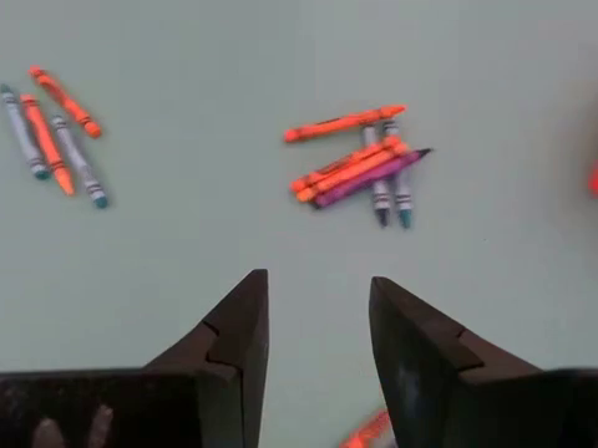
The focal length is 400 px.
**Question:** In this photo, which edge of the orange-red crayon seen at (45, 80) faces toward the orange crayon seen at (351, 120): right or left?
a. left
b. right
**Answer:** b.

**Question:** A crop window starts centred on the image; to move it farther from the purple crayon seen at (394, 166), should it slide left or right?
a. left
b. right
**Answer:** a.

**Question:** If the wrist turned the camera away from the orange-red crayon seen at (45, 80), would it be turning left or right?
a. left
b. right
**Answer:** b.

